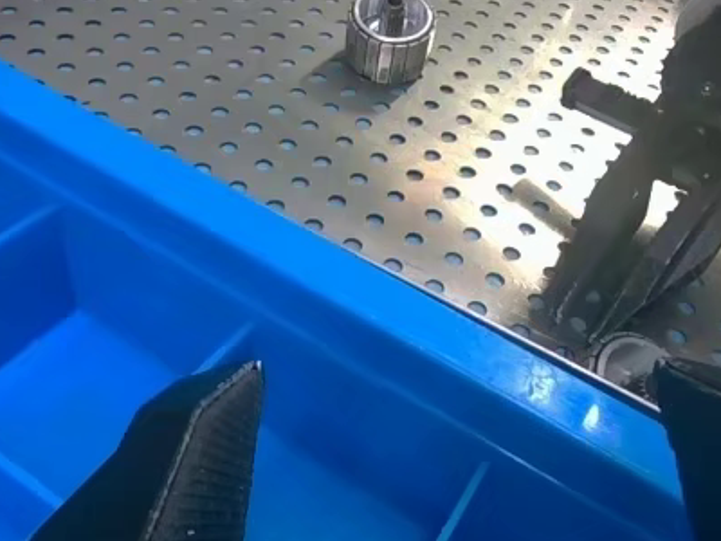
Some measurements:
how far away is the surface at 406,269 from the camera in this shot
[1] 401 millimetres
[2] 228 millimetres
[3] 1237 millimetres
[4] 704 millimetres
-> [2]
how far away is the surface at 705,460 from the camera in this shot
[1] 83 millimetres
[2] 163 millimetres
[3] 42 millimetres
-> [1]
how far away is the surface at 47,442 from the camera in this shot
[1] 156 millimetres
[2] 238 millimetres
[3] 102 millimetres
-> [1]
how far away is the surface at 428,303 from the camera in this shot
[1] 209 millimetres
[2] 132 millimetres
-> [2]
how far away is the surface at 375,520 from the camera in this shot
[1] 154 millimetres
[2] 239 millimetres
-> [1]
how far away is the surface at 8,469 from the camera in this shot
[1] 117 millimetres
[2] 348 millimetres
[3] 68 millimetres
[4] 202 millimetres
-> [1]
